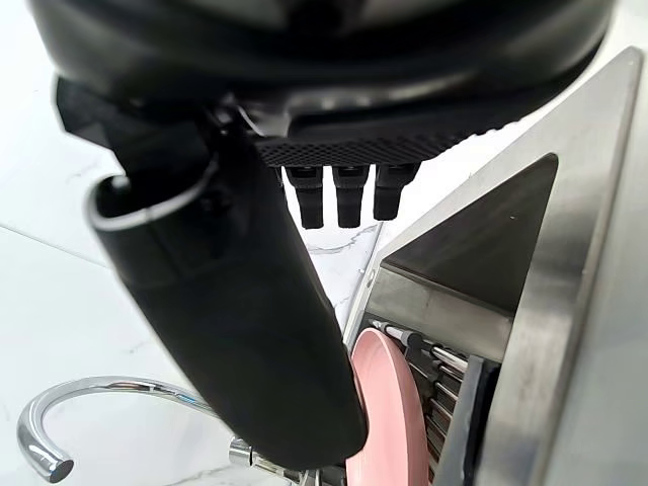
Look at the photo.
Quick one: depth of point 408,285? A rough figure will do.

39 cm.

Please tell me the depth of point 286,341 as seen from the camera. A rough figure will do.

6 cm.

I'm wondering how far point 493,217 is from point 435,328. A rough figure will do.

26 cm.

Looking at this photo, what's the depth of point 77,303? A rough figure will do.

49 cm.

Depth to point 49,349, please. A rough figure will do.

48 cm.

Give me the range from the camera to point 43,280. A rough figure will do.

49 cm.

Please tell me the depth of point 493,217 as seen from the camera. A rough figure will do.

15 cm.

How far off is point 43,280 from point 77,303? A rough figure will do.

7 cm.

